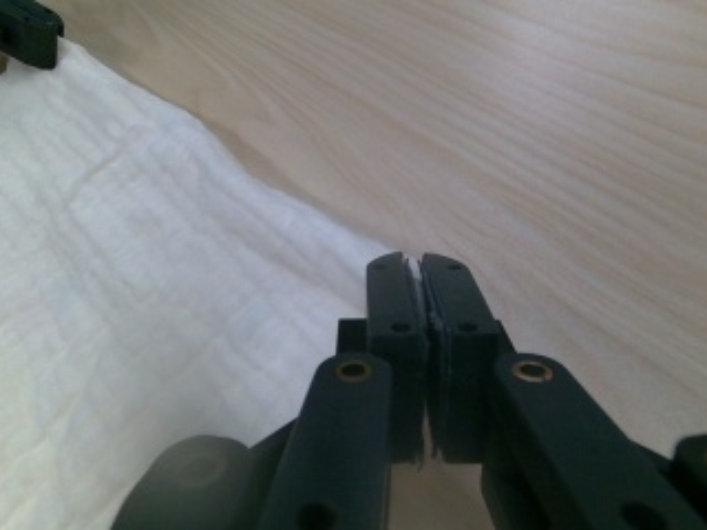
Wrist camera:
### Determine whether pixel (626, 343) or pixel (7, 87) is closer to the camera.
Pixel (626, 343)

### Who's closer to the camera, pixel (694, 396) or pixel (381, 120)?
Pixel (694, 396)

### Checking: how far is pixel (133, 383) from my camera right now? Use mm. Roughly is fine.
141 mm

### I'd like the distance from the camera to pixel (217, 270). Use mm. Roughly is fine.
160 mm

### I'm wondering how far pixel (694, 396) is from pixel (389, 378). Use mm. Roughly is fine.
85 mm

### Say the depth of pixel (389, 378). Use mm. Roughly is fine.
68 mm

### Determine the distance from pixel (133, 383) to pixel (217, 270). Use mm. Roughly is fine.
42 mm

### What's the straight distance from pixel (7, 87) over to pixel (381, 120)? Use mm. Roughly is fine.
212 mm

